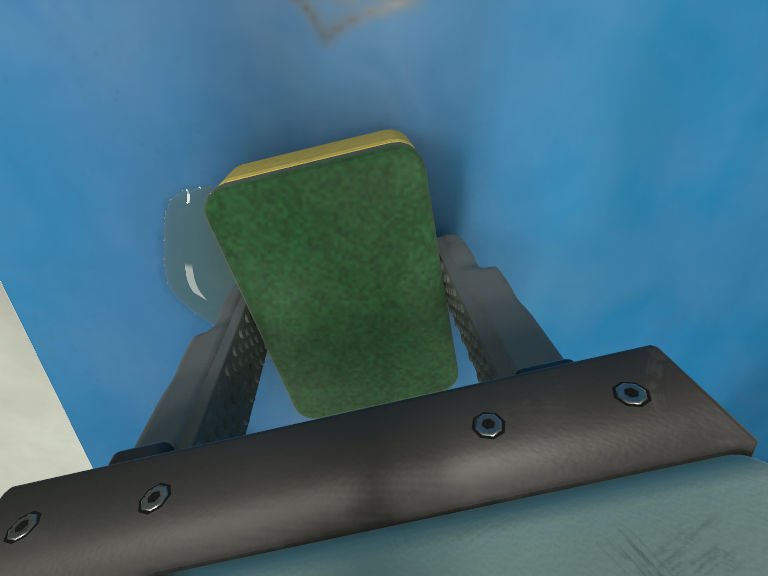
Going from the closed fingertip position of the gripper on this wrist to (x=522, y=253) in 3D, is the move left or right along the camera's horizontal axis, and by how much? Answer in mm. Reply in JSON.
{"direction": "right", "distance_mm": 70}

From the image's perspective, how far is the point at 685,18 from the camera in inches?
5.04

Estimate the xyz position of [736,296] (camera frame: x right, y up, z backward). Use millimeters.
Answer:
(163, -4, -187)

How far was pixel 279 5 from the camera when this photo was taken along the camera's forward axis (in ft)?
0.386

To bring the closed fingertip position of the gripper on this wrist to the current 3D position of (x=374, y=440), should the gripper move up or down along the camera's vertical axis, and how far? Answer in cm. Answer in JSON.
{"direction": "down", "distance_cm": 2.5}

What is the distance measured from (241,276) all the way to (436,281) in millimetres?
62

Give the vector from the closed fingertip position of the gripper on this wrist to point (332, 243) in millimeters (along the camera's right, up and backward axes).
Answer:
(-3, 11, 30)

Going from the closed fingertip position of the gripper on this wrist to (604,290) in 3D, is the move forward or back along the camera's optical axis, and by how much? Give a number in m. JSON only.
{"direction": "forward", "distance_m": 0.027}

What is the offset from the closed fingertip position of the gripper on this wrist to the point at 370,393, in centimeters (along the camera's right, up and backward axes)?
(0.8, -4.3, -0.2)

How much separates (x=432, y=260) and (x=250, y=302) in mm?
60

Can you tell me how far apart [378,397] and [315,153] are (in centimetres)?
9.1

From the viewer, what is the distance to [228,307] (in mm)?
133

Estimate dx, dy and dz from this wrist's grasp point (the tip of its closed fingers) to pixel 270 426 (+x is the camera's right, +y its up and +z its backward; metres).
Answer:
(-0.045, -0.072, -0.051)

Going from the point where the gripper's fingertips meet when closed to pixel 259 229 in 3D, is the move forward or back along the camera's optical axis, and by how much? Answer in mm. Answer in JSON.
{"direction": "back", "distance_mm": 34}

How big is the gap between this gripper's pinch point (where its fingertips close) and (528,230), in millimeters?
74

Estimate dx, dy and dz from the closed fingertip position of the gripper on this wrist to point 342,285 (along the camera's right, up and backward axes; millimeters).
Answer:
(-1, -2, 23)

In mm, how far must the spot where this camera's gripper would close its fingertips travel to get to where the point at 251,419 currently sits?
98

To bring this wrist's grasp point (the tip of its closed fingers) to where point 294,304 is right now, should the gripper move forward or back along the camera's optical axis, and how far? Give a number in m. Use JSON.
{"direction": "back", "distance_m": 0.021}

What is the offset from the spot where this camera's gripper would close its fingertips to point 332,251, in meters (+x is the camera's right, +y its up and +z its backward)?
(-0.003, 0.009, 0.029)

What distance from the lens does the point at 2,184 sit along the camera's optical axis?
0.136 meters
